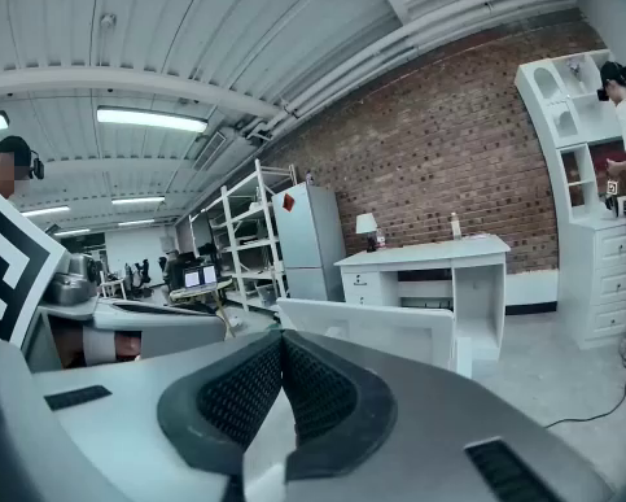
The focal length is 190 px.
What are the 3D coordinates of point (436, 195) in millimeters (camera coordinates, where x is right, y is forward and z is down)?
(1163, 1670, -496)

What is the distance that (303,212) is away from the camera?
1900 mm

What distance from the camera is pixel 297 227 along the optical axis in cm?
198.4

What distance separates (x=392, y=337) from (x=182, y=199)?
5.651 m

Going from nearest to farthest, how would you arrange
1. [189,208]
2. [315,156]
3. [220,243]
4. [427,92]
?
[427,92] → [315,156] → [220,243] → [189,208]

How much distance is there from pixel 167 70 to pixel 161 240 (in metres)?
4.746

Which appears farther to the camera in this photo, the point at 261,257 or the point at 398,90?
the point at 261,257

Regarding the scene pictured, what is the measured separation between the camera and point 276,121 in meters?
2.115

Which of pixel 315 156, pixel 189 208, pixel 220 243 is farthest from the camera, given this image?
pixel 189 208

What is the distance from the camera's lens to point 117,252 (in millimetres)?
3656

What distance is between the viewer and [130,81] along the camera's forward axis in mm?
896

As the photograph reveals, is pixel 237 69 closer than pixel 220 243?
Yes

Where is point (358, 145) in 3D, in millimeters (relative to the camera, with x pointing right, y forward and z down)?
(538, 2018, -1165)

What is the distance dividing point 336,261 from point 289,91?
2251 millimetres

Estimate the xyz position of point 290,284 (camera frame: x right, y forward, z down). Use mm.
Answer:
(-244, 2191, 385)

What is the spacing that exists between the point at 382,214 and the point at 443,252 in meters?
0.890

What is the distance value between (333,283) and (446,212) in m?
1.290

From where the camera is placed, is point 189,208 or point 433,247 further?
point 189,208

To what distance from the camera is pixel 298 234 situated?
1996mm

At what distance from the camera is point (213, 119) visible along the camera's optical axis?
7.226 feet

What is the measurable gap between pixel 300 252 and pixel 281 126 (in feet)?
5.575

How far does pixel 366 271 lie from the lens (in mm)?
1523

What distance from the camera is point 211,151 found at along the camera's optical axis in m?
2.589
